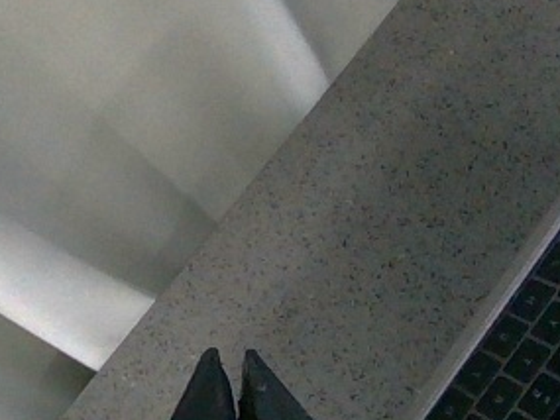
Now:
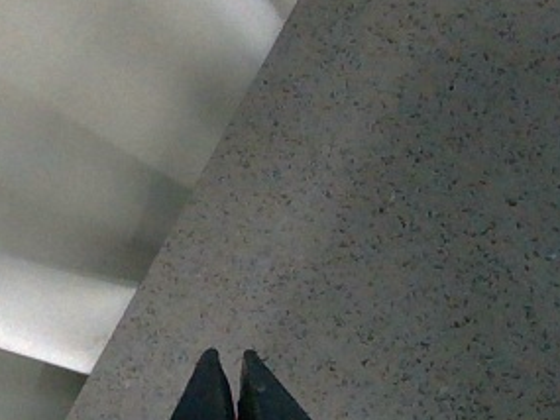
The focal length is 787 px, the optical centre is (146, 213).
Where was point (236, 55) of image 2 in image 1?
[281, 106]
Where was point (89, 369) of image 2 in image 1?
[98, 366]
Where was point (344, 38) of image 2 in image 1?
[382, 107]
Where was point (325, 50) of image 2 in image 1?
[362, 115]
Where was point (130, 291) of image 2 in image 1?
[149, 301]
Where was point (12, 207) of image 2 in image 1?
[61, 203]
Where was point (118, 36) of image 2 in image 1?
[180, 70]
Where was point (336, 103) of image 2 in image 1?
[365, 163]
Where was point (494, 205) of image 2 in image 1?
[491, 276]
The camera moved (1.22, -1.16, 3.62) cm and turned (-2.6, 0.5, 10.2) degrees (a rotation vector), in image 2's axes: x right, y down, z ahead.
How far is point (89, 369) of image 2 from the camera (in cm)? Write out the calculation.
In image 1: (98, 366)
Lens distortion: small
Corrected for the turn = (98, 366) rotated by (2.6, -0.5, -10.2) degrees = (116, 336)
Parallax in y = 336 − 369 = -33 px
Pixels from centre = 336 − 213 = 123 px
Depth = (focal length × move down − pixels from centre × move ahead) ÷ parallax = (787 × (-1.16) − 123 × 3.62) ÷ (-33) = (-912.92 − 445.26) ÷ (-33) = -1358.18 ÷ (-33) = 41.2 cm
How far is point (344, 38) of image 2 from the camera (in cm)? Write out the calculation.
In image 1: (382, 107)
Lens distortion: small
Corrected for the turn = (382, 107) rotated by (2.6, -0.5, -10.2) degrees = (351, 31)
Parallax in x = 351 − 344 = 7 px, too small to triangulate
Estimated depth ≈ 37.3 cm
